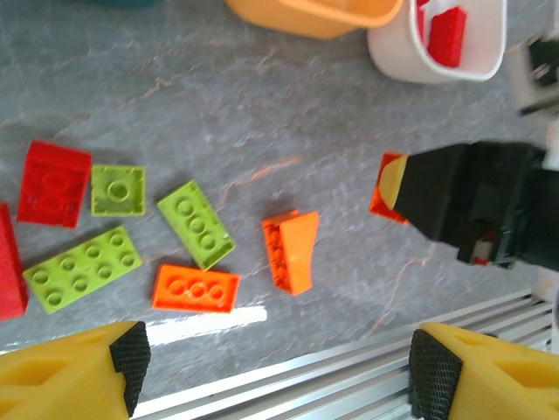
Q1. so where's the orange wedge relative to the camera? x, y, z please, in inches, axes x right, y down, z forward.
A1. [0.6, 1.4, 11.2]

